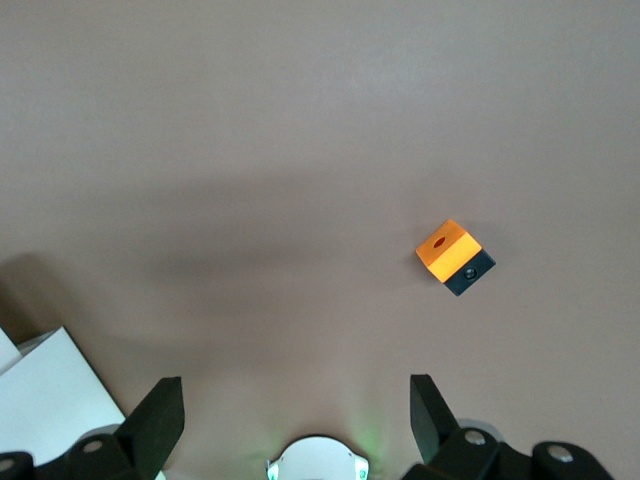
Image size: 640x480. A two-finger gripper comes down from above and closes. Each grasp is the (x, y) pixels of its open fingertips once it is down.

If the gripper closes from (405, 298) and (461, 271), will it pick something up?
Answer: No

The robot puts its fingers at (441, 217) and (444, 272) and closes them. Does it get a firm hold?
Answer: No

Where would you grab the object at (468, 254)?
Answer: [[429, 275], [479, 239]]

